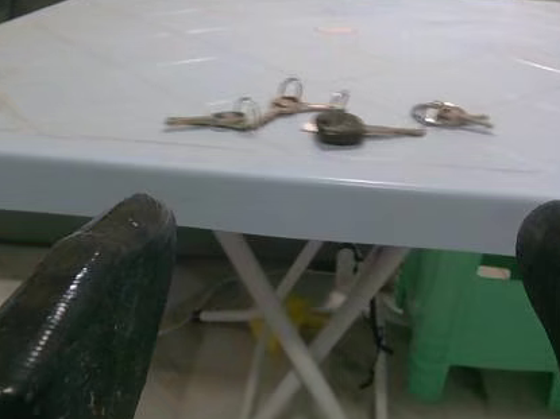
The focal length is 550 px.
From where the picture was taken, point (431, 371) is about 1006 mm away.
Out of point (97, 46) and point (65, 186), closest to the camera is point (65, 186).
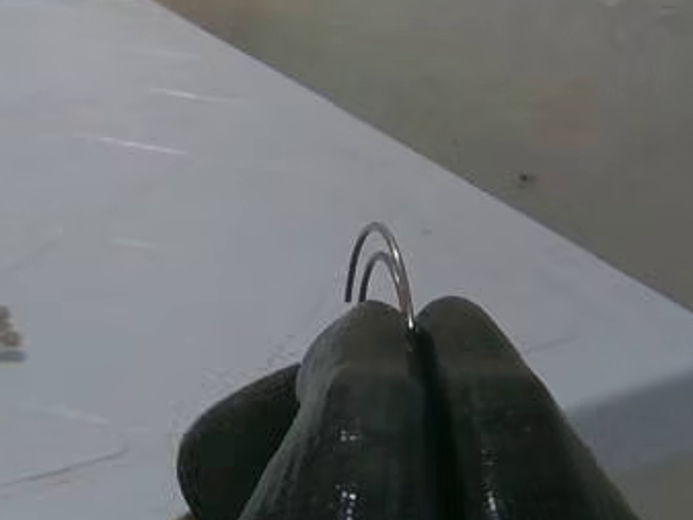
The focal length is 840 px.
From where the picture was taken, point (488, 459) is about 65 mm away.
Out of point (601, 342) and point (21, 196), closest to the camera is point (601, 342).
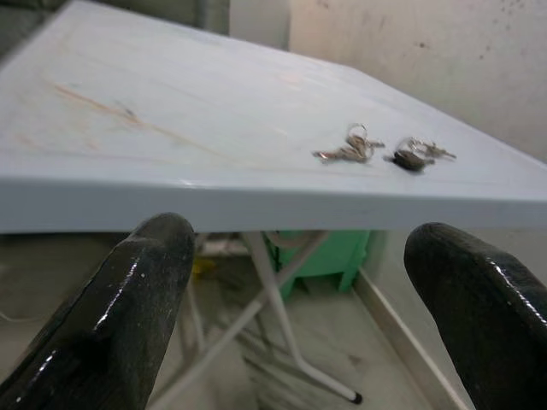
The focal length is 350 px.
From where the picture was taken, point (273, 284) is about 643 mm away.
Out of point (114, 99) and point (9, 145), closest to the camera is point (9, 145).
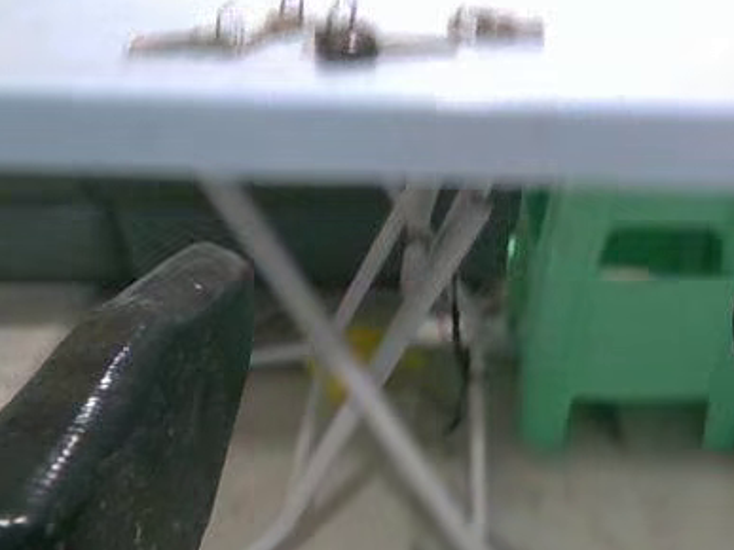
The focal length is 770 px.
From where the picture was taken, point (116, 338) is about 74 mm away.
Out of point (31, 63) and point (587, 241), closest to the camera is point (31, 63).
